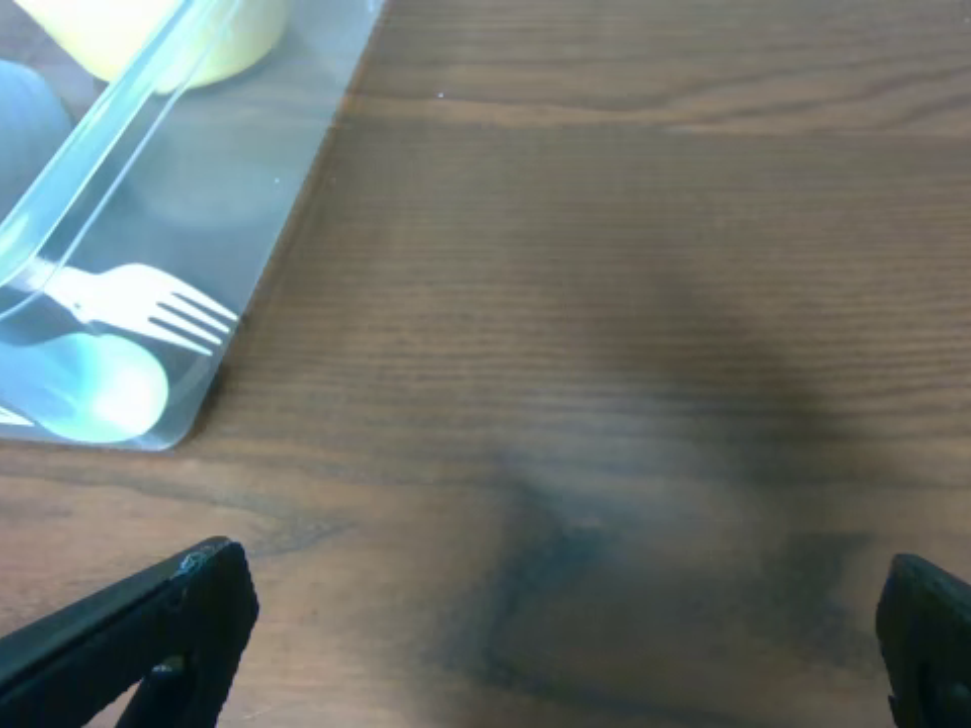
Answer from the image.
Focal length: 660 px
Robot, is the container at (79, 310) under 10 in from your finger tips? Yes or no?
=> Yes.
